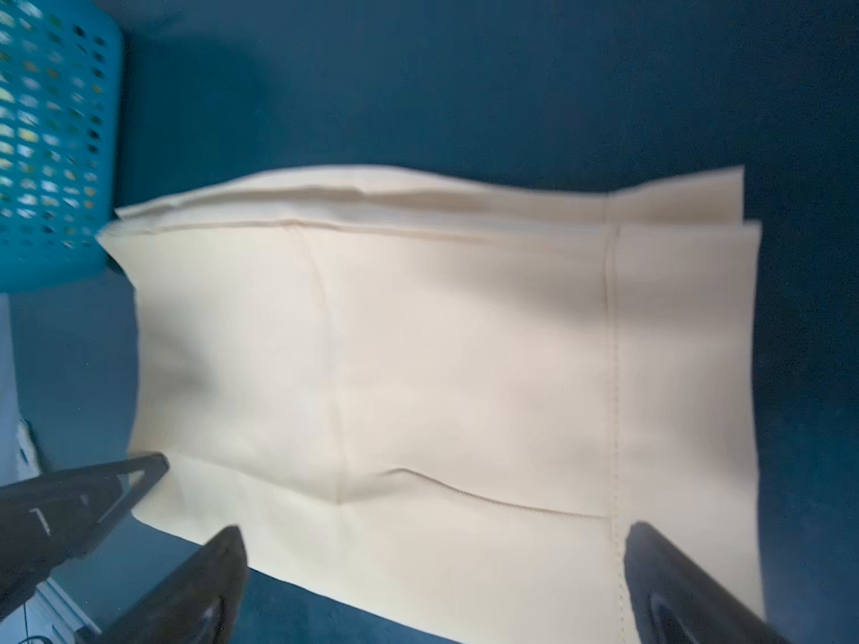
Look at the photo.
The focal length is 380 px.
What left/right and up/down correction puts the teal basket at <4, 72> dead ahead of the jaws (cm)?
left by 27.5 cm; up by 11.6 cm

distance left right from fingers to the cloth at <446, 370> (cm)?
right by 0.9 cm

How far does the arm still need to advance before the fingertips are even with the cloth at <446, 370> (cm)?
8.5 cm

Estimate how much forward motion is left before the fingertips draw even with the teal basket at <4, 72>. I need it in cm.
23.4 cm

